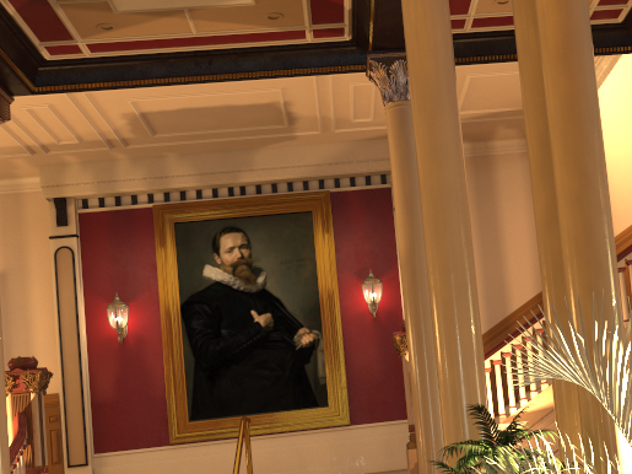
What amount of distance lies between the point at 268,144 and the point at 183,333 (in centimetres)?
294

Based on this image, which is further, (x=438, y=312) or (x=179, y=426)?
(x=179, y=426)

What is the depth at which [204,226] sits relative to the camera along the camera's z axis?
52.3 ft

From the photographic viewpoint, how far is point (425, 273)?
1076cm

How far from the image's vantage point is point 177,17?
10.8 metres

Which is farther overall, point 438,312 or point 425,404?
point 425,404

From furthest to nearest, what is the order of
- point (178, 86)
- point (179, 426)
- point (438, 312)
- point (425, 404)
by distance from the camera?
point (179, 426), point (178, 86), point (425, 404), point (438, 312)

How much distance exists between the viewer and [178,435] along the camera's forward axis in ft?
50.3

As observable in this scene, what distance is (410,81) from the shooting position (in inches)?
313

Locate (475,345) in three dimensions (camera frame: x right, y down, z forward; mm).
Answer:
(1141, 765, 7456)

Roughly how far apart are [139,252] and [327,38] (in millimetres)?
5638

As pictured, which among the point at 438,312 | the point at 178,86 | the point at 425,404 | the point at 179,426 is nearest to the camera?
the point at 438,312

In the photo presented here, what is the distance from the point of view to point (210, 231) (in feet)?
52.3

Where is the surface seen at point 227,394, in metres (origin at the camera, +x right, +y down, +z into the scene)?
(-1.20, 2.26, 15.47)

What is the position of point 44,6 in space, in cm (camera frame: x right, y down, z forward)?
(-242, -205, 1038)

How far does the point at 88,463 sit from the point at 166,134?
15.3ft

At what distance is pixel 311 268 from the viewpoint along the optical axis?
1578 centimetres

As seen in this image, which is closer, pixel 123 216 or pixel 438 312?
pixel 438 312

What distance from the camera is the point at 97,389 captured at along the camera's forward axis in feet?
51.1

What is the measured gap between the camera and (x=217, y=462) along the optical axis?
1528 centimetres

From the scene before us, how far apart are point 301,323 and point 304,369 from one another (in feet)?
2.18

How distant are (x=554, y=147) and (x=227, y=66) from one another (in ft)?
17.9

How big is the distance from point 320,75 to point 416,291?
11.2 ft
